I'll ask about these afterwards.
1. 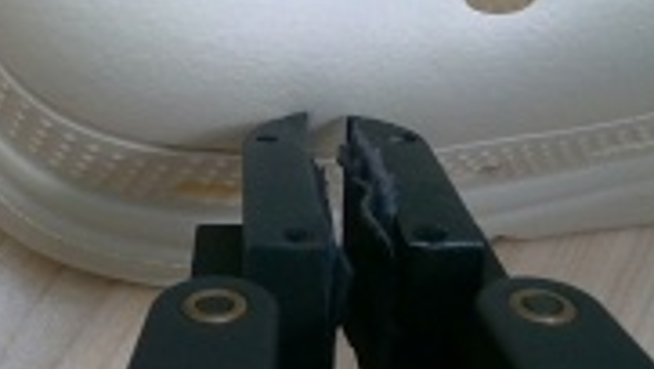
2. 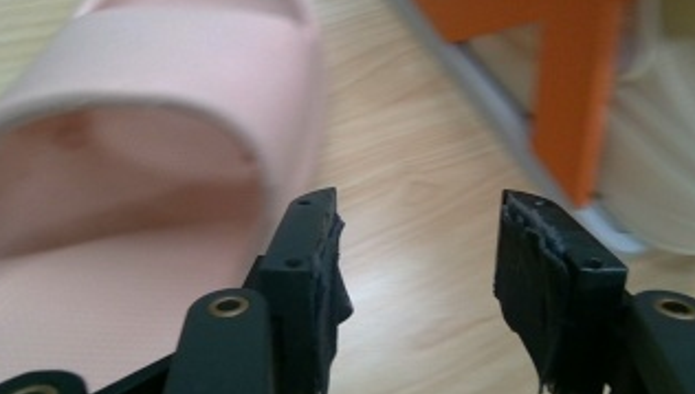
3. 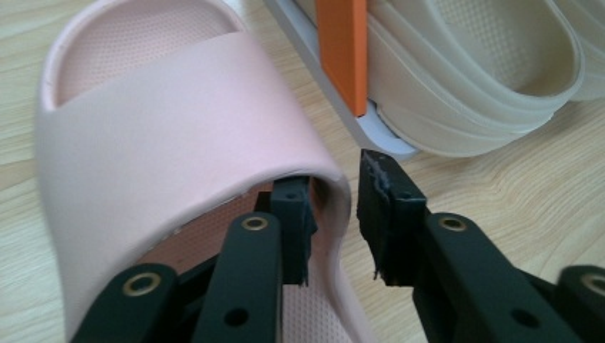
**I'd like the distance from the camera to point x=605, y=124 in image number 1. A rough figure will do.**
13 cm

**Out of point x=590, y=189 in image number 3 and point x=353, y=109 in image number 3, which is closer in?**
Point x=353, y=109 in image number 3

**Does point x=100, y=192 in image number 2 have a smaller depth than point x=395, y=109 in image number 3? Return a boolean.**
False

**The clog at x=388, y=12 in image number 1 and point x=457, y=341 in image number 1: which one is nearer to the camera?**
Point x=457, y=341 in image number 1

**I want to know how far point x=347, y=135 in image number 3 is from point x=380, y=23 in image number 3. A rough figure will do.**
6 cm

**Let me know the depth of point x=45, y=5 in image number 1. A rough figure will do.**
11 cm

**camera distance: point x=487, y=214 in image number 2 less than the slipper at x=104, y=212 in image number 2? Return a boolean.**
False

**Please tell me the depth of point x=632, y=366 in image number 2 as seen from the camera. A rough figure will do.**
7 cm

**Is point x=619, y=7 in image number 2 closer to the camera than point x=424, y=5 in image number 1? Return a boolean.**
False

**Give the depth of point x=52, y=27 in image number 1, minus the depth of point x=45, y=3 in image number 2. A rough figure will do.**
-11 cm

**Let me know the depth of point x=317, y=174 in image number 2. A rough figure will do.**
21 cm

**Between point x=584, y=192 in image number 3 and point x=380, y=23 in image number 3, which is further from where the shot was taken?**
Point x=584, y=192 in image number 3

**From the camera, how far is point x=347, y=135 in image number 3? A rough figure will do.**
18 cm

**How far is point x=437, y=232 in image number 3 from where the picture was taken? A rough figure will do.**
7 cm

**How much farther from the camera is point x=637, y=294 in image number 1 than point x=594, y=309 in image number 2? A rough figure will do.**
10 cm

